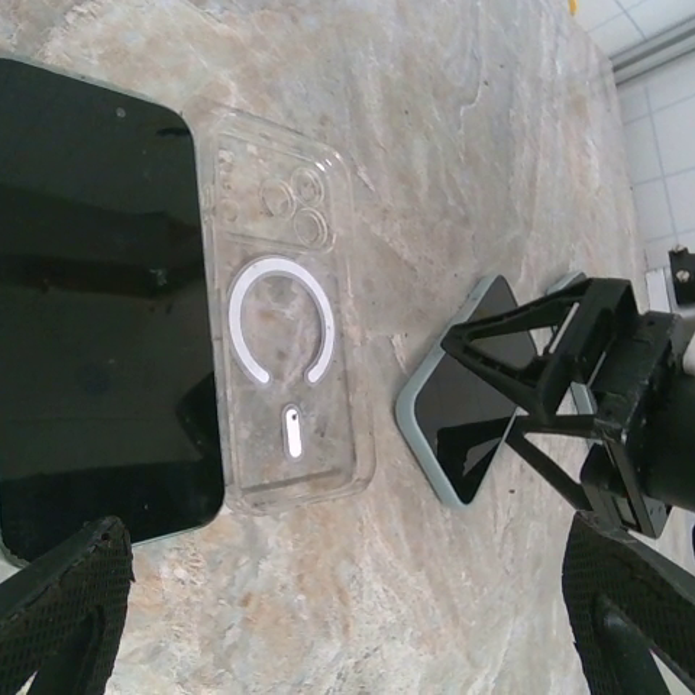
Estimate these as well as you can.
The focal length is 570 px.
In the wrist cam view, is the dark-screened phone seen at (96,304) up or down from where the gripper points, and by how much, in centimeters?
0.6 cm up
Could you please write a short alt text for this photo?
A black robotic gripper reaches over a phone, with a clear phone case and a large dark-screened device nearby.
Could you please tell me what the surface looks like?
A mottled beige and grey stone-like surface
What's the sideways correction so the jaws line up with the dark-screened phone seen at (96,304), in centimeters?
7.6 cm left
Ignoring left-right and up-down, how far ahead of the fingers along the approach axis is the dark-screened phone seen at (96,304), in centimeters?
9.0 cm
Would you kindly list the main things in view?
In view are a large dark-screened device, a clear phone case with a white ring, a phone with a pale edge, and black gripper parts.
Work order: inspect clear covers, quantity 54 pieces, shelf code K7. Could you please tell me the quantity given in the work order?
The quantity given in the work order is 54 pieces.
